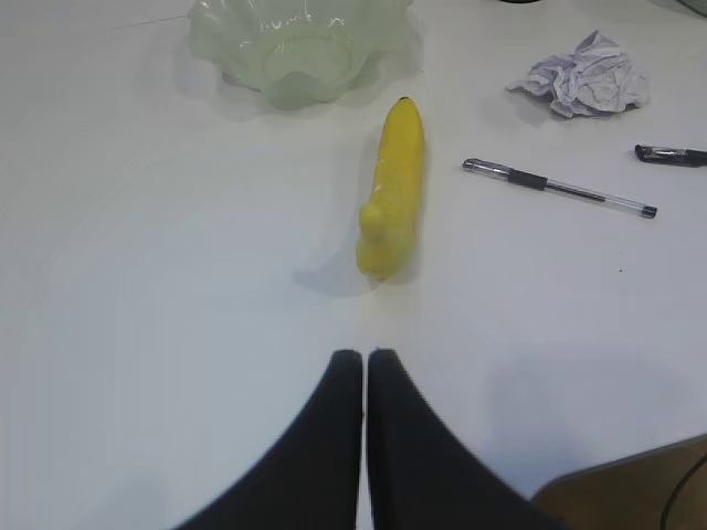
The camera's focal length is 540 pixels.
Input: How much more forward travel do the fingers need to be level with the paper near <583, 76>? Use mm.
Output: around 384 millimetres
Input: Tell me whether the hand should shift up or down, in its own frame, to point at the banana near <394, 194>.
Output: down
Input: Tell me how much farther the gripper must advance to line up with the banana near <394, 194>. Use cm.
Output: around 29 centimetres
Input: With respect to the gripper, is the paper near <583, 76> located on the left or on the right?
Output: right
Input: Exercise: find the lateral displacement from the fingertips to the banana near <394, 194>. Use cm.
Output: right by 3 centimetres
